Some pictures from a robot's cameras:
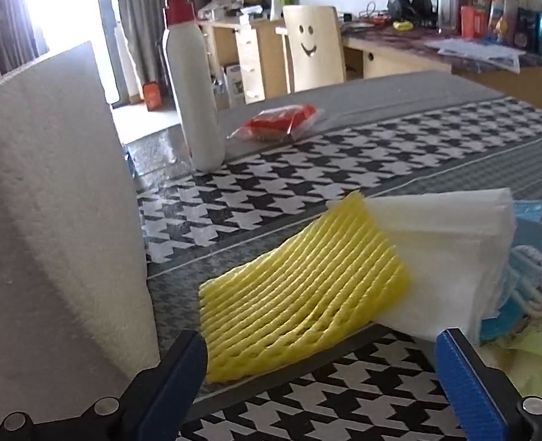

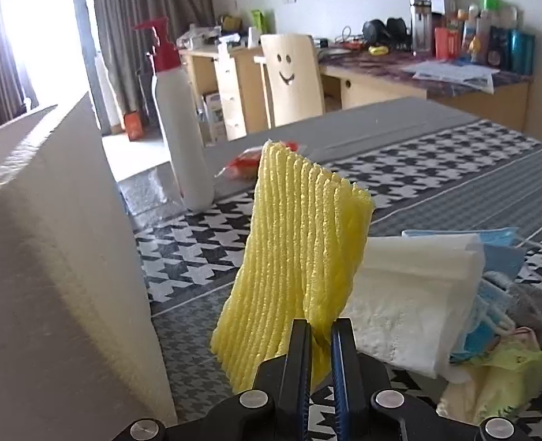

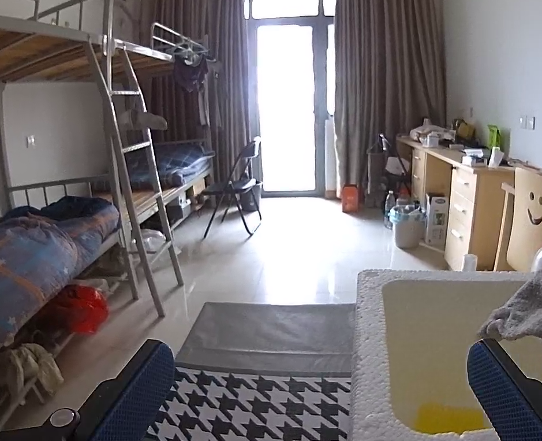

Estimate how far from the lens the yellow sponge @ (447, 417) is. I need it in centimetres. Approx. 24.4 cm.
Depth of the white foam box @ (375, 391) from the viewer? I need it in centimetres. Approx. 15.1 cm.
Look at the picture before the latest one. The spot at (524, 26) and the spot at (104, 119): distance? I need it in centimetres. Approx. 371.7 cm.
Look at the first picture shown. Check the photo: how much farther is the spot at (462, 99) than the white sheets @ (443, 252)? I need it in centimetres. Approx. 31.3 cm.
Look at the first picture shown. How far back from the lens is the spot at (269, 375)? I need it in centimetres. Approx. 16.9 cm.
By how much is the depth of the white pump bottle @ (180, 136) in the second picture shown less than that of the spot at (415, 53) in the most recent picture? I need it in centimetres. 295.6 cm.
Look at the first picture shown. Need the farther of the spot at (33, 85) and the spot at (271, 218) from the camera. The spot at (271, 218).
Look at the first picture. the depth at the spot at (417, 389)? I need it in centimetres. Approx. 14.8 cm.
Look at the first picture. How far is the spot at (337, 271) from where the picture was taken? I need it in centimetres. Approx. 16.8 cm.
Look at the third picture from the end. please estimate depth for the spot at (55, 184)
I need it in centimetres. Approx. 11.0 cm.
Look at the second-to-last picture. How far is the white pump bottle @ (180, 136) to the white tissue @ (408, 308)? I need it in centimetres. Approx. 25.7 cm.
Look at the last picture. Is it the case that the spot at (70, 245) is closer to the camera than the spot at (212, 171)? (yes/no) Yes.
